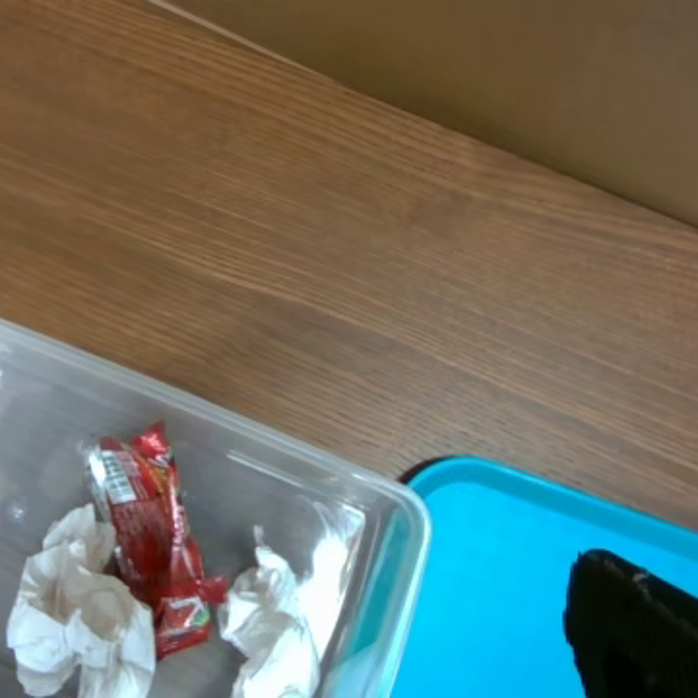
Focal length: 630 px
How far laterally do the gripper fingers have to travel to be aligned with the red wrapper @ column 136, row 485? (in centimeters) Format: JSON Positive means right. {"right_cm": -7.6}
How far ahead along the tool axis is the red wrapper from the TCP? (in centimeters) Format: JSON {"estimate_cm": 21.9}
